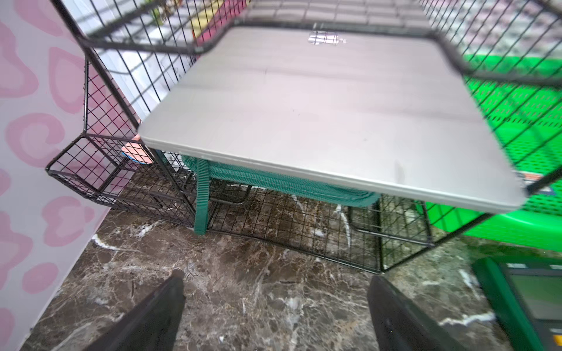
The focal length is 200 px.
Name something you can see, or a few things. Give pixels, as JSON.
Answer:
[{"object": "black wire rack", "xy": [103, 127]}]

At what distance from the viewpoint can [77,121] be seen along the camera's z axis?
10.77 inches

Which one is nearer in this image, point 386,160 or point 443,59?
point 386,160

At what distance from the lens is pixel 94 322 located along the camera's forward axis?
8.15 inches

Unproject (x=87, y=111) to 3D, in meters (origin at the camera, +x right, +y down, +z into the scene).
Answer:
(-0.256, -0.082, 0.269)

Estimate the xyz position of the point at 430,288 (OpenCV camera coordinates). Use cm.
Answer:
(17.0, 11.6, 21.4)

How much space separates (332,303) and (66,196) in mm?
367

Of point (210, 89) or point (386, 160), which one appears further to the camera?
point (210, 89)

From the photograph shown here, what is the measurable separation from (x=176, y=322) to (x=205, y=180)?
0.359 feet

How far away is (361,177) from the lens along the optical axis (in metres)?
0.101

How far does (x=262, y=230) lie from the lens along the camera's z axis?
0.257 m

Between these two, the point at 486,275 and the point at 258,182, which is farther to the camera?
the point at 486,275

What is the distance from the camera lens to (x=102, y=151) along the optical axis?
29.3 cm

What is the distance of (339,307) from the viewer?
0.679 feet

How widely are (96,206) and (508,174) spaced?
0.438m

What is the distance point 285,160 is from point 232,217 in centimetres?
18.3

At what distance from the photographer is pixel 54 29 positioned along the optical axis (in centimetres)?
24.1

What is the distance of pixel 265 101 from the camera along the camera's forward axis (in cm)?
13.7
